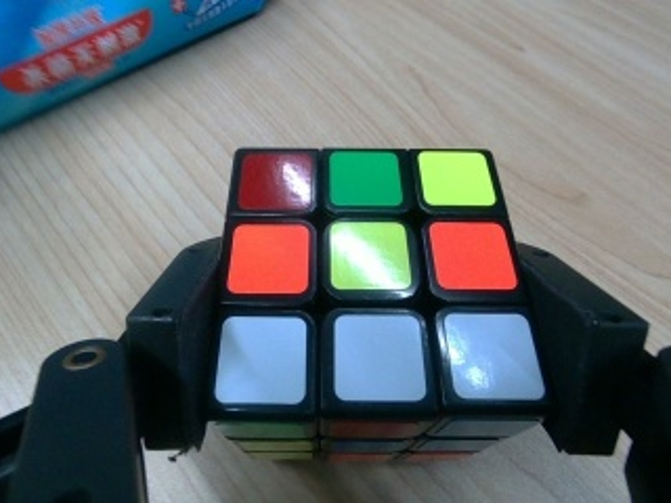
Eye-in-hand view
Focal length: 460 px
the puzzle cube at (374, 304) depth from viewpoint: 87 mm
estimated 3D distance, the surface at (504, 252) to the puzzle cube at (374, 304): 29 mm
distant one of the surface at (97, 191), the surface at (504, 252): the surface at (97, 191)
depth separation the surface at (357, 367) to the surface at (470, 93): 134 mm
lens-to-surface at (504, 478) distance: 129 mm
